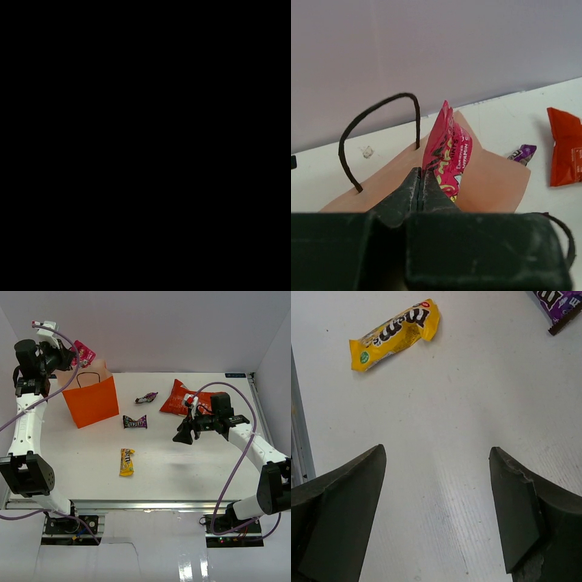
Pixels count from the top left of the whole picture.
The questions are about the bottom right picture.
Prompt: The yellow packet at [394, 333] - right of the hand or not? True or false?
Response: false

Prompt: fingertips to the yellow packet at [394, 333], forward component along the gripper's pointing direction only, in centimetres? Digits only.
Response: 20.5

